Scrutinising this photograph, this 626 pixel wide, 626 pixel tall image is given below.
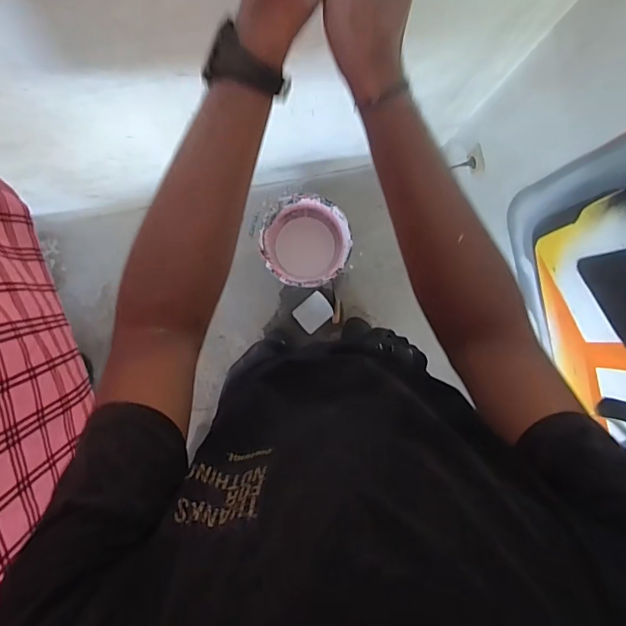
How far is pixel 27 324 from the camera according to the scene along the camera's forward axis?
54.9 centimetres

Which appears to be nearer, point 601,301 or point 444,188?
point 444,188

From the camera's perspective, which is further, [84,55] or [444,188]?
[84,55]

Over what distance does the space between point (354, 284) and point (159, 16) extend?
107.8 cm

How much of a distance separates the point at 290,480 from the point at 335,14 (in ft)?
1.03

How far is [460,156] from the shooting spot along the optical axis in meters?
1.41

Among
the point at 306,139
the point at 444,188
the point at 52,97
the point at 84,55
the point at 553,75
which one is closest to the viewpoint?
the point at 444,188

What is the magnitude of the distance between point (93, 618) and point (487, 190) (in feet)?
4.35

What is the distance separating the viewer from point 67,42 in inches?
25.45

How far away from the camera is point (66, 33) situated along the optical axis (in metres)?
0.63

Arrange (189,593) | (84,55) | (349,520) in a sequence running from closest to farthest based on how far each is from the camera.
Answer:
(189,593) < (349,520) < (84,55)

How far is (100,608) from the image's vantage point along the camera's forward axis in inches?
8.83

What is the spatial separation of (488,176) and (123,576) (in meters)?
1.30

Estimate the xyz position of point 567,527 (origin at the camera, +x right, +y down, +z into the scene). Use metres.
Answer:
(0.143, 0.121, 0.254)

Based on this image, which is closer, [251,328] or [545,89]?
[545,89]

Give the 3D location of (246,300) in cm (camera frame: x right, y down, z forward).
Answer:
(-23.5, -4.4, 159.4)

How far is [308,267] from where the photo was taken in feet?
5.11

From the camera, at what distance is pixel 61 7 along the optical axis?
58.6 cm

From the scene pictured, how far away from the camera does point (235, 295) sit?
1.58m

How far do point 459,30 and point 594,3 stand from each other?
0.700ft

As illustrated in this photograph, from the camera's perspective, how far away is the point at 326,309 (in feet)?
5.17

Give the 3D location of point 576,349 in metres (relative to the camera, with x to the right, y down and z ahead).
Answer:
(0.633, 0.087, 1.085)

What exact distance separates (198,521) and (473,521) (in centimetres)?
16.3
